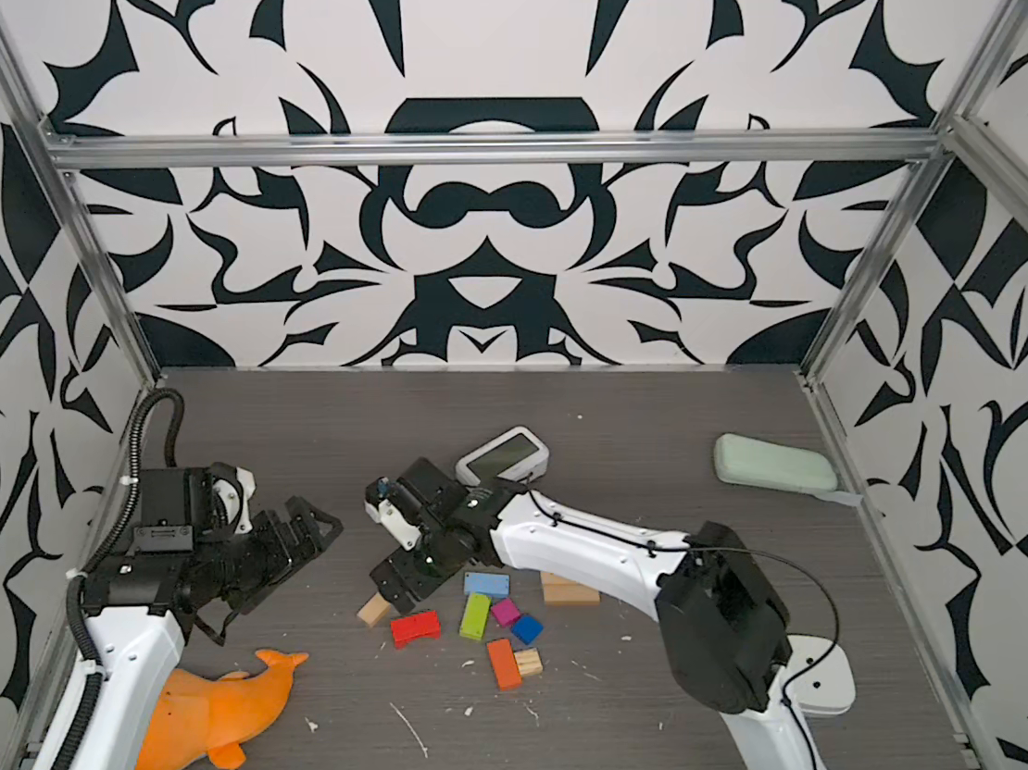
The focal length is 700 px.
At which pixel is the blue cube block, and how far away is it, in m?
(527, 627), 0.930 m
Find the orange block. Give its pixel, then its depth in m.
(507, 675), 0.882 m
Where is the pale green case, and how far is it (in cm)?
(739, 459), 108.7 cm
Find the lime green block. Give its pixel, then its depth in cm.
(475, 614), 93.2 cm
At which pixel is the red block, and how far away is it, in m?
(413, 627), 0.904 m
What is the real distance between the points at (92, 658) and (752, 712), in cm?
49.8
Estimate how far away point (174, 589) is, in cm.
54.4
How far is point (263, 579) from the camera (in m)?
0.703
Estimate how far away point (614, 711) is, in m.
0.865
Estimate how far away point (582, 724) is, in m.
0.854
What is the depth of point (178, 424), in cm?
69.0
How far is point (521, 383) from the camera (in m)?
1.266
